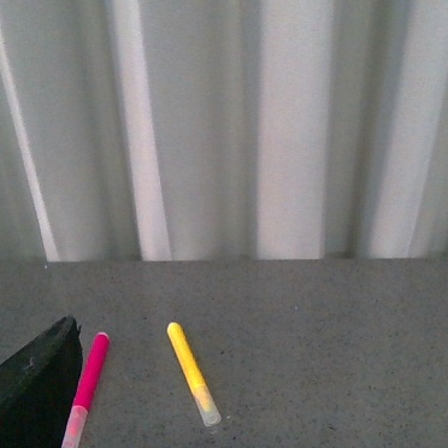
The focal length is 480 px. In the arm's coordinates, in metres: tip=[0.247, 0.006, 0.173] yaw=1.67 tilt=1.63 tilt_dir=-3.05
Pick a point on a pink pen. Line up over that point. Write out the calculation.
Pink pen: pixel (89, 379)
Spot straight below the gripper: below the picture
Error right in the picture ≈ -0.150 m
Error up in the picture ≈ 0.258 m
Picture right, in the arm's axes = (cos(yaw), sin(yaw)) = (cos(1.67), sin(1.67)) = (-0.099, 0.995)
Picture up, in the arm's axes = (-sin(yaw), cos(yaw)) = (-0.995, -0.099)
Move = error right × picture right + error up × picture up = -0.150 × (-0.099, 0.995) + 0.258 × (-0.995, -0.099) = (-0.242, -0.175) m
Goal = tip + move = (0.247, 0.006) + (-0.242, -0.175) = (0.005, -0.169) m
Length of the move = √((-0.242)² + (-0.175)²) = 0.299 m
Lined up already (within 0.02 m)? 0.299 ≥ 0.02, so no
